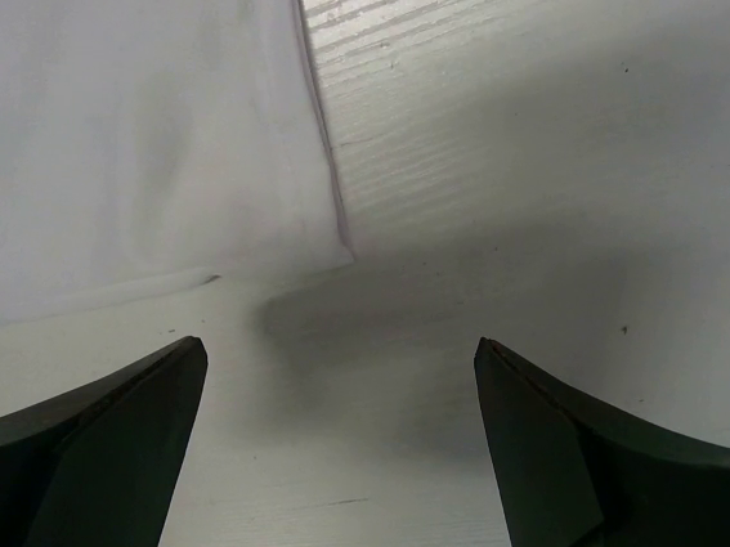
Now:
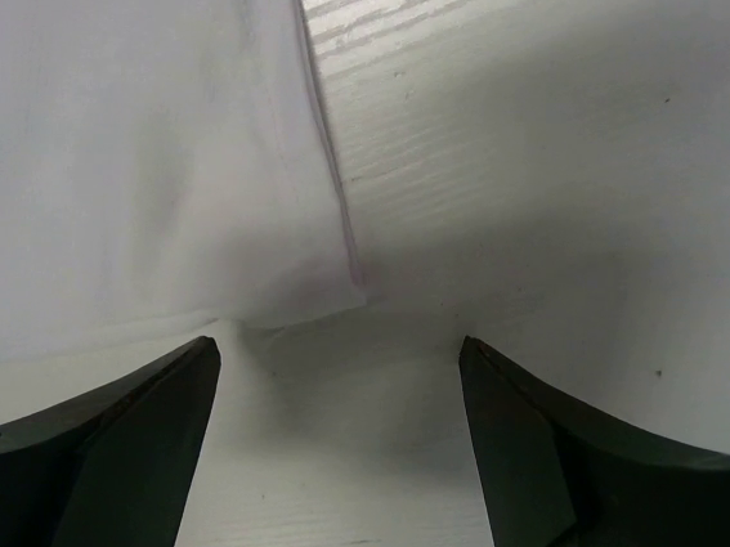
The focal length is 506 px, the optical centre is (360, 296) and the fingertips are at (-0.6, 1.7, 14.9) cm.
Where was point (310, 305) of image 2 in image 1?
[302, 265]
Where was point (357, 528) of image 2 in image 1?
[347, 487]
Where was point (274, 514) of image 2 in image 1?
[266, 476]
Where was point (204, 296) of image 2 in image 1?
[202, 254]
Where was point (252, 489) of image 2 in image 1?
[245, 452]
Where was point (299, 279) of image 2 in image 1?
[292, 242]
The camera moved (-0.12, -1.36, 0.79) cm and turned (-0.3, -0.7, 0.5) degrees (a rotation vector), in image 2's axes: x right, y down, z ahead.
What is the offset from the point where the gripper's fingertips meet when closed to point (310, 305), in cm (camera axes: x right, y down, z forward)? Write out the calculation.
In image 1: (302, 265)
Lens distortion: small
Corrected for the turn = (302, 265) rotated by (0.3, 0.7, -0.5) degrees = (308, 263)
Parallax in y = 263 - 305 = -42 px
Pixels from centre = 263 - 296 = -33 px
Depth = (focal length * move down - pixels from centre * move ahead) / parallax = (506 * (-1.36) - (-33) * 0.79) / (-42) = (-688.16 - (-26.07)) / (-42) = -662.09 / (-42) = 15.8 cm
Right of the camera = (x - centre x) * depth / focal length = (310 - 360) * 15.8 / 506 = -1.6 cm
Down from the camera = (y - centre y) * depth / focal length = (305 - 296) * 15.8 / 506 = 0.3 cm
From the fingertips = (right, down, depth) - fingertips = (-1.6, 0.3, 15.8) - (-0.6, 1.7, 14.9) = (-1.0, -1.4, 0.9) cm
Between the fingers? no
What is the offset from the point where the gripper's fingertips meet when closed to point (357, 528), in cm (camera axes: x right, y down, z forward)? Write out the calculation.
In image 1: (347, 487)
Lens distortion: small
Corrected for the turn = (347, 487) rotated by (0.3, 0.7, -0.5) degrees = (355, 484)
Parallax in y = 484 - 528 = -44 px
Pixels from centre = 484 - 296 = 188 px
Depth = (focal length * move down - pixels from centre * move ahead) / parallax = (506 * (-1.36) - 188 * 0.79) / (-44) = (-688.16 - 148.52) / (-44) = -836.68 / (-44) = 19.0 cm
Right of the camera = (x - centre x) * depth / focal length = (357 - 360) * 19.0 / 506 = -0.1 cm
Down from the camera = (y - centre y) * depth / focal length = (528 - 296) * 19.0 / 506 = 8.7 cm
From the fingertips = (right, down, depth) - fingertips = (-0.1, 8.7, 19.0) - (-0.6, 1.7, 14.9) = (0.5, 7.0, 4.1) cm
Between the fingers? no
